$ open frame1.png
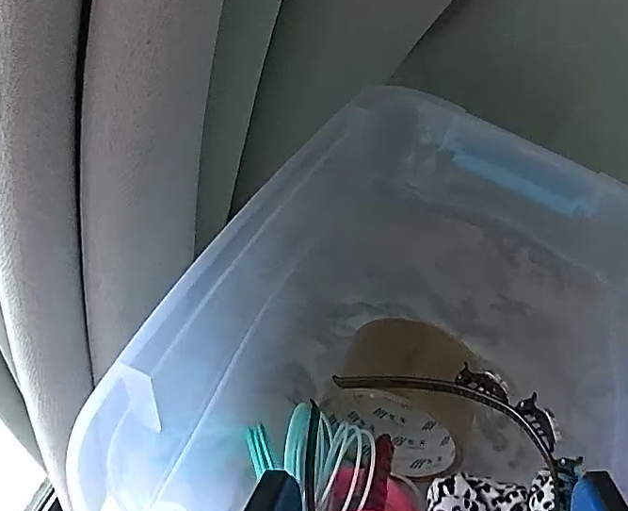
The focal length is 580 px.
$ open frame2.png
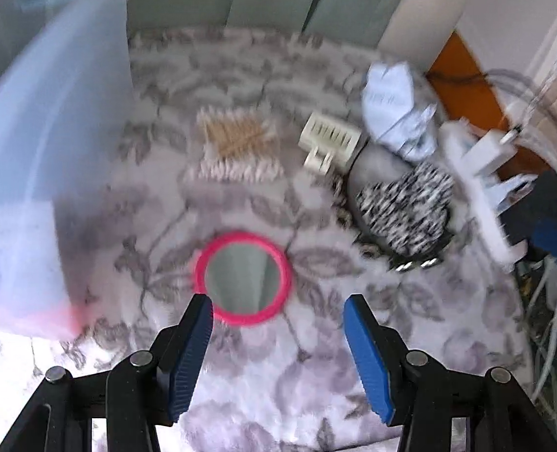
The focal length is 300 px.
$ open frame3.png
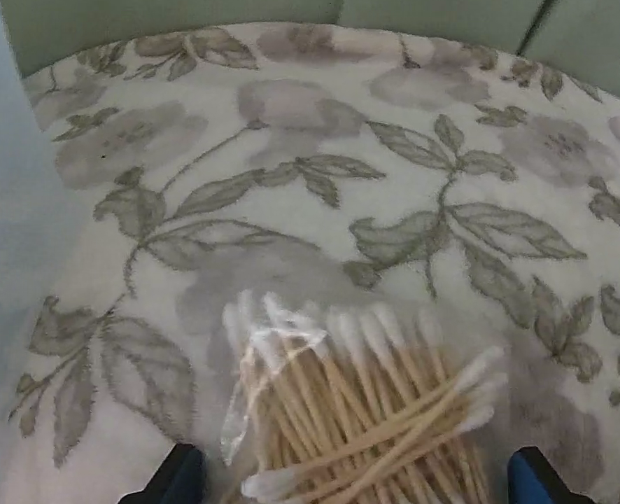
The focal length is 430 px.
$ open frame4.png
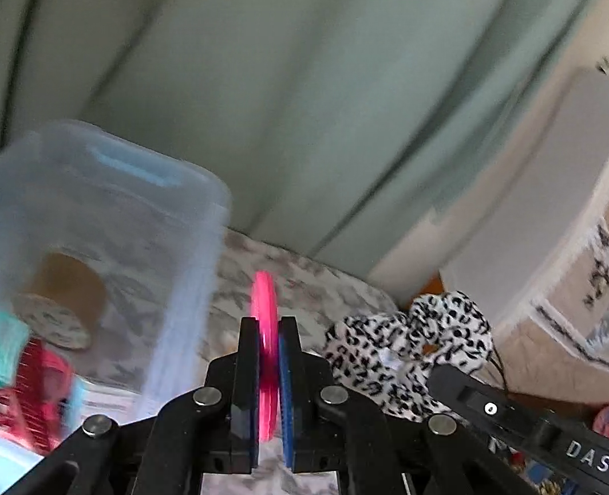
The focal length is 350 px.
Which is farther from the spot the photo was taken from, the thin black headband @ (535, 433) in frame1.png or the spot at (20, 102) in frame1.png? The thin black headband @ (535, 433) in frame1.png.
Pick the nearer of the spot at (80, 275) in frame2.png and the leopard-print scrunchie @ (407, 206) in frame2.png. The spot at (80, 275) in frame2.png.
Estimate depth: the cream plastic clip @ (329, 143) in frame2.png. About 26.8 cm.
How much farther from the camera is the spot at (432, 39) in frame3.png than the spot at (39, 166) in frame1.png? 3.9 cm.
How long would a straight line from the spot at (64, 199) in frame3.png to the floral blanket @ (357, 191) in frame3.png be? About 12.6 cm.
